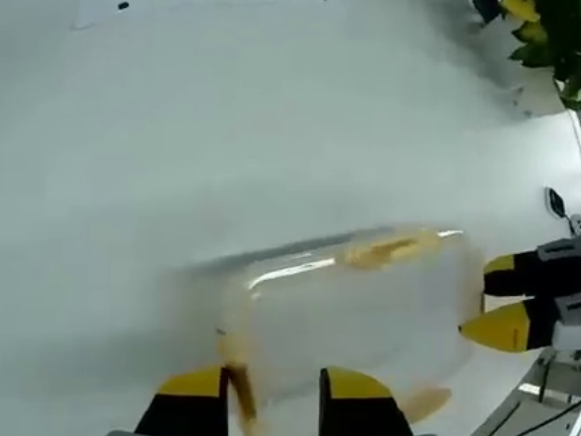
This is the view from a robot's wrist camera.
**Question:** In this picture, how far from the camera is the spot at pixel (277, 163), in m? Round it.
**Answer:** 0.21 m from the camera.

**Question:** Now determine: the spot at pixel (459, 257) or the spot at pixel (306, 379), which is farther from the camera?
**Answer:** That would be the spot at pixel (459, 257).

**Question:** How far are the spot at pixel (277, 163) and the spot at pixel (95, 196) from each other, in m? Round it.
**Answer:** They're about 0.13 m apart.

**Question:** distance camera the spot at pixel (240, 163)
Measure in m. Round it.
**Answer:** It's 0.20 m away.

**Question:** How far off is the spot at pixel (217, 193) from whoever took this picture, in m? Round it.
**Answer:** I'd say 0.19 m.

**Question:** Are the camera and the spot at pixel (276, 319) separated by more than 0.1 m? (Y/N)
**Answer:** Y

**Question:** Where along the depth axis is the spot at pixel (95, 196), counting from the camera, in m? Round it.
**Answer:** Maybe 0.16 m.

